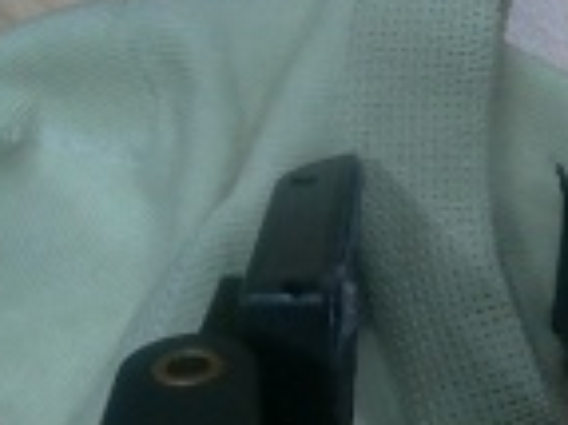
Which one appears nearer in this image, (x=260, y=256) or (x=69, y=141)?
(x=260, y=256)

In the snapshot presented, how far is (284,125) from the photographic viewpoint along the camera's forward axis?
0.10 metres

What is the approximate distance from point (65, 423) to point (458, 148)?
55mm

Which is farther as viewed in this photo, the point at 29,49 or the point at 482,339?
the point at 29,49

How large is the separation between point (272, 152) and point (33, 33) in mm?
34

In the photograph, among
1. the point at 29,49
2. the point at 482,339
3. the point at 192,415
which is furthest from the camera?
the point at 29,49

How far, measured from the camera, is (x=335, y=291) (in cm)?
7.1

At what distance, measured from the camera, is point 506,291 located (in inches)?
3.43

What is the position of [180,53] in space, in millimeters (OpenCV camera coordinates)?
(-12, -19, 104)

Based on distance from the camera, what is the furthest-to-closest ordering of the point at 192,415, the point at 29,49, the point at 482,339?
the point at 29,49 → the point at 482,339 → the point at 192,415

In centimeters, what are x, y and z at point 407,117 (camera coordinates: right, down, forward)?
(1.3, -1.0, 9.2)

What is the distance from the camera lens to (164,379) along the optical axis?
68 mm

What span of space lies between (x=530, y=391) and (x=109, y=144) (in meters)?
0.06

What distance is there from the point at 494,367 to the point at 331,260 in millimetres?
24

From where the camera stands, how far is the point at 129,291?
10.5 cm

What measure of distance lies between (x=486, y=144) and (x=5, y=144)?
0.06 m

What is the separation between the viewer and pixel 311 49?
0.319 feet

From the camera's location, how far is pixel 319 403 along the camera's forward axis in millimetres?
70

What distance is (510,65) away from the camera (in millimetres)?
97

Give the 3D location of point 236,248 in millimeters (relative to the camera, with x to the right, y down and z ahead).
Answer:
(-5, 4, 95)

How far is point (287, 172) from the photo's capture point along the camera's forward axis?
0.299 feet
